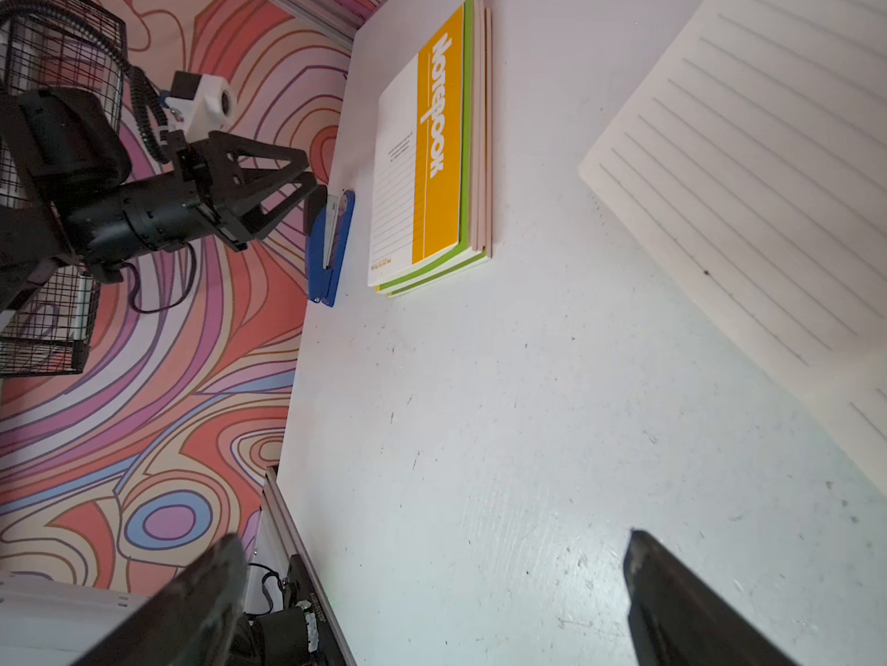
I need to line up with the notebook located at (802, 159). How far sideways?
148 millimeters to the right

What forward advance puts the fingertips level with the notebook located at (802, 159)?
112 millimeters

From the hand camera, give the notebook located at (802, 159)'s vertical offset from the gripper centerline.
76 millimeters up

